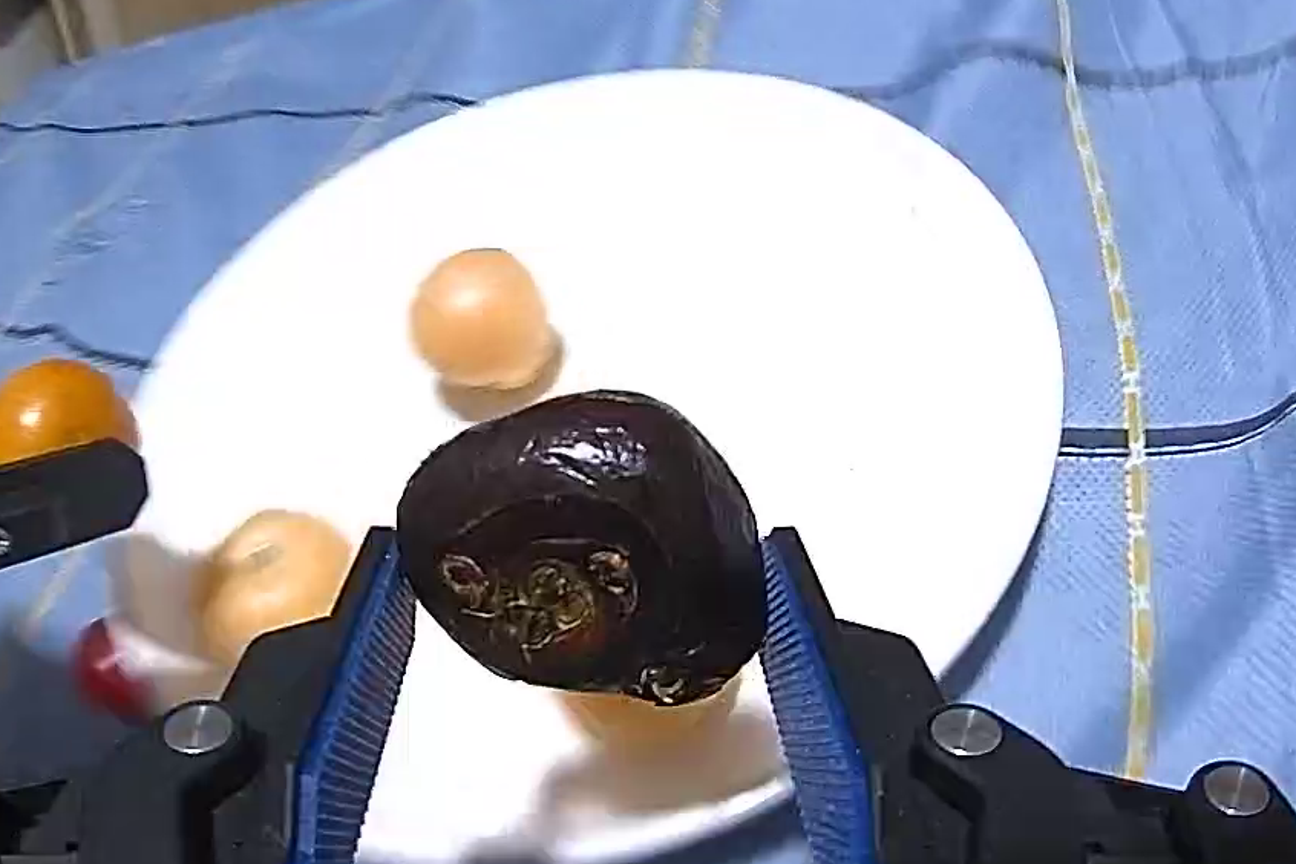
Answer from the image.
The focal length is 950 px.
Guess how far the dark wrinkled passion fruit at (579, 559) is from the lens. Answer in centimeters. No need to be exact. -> 10 cm
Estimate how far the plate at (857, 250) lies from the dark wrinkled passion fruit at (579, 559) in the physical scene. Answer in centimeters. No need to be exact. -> 19 cm
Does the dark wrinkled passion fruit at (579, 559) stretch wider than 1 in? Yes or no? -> yes
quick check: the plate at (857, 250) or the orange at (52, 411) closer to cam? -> the orange
